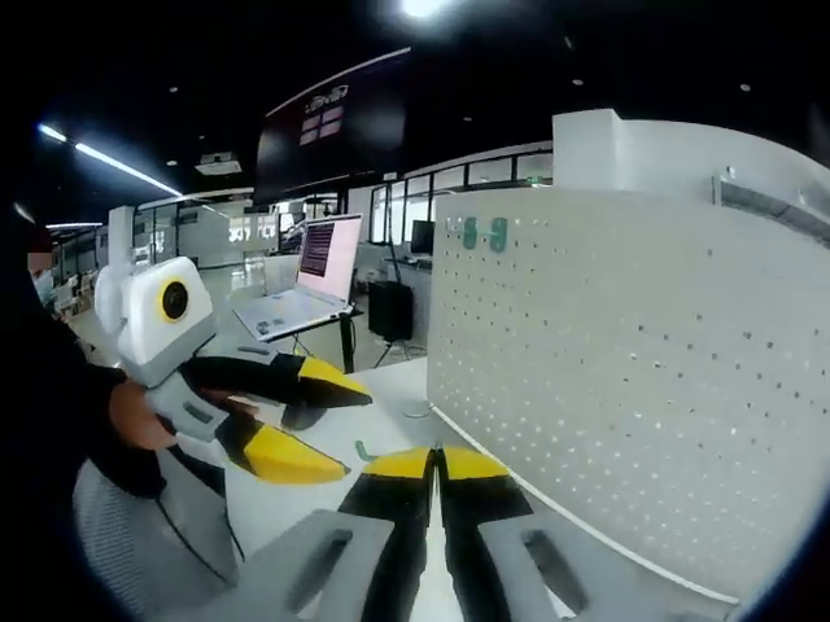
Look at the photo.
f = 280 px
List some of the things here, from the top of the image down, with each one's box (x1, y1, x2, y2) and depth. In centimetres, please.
- large black display screen: [254, 51, 409, 205]; 48.7 cm
- silver laptop: [235, 214, 362, 341]; 74.3 cm
- black computer monitor: [410, 220, 434, 254]; 280.7 cm

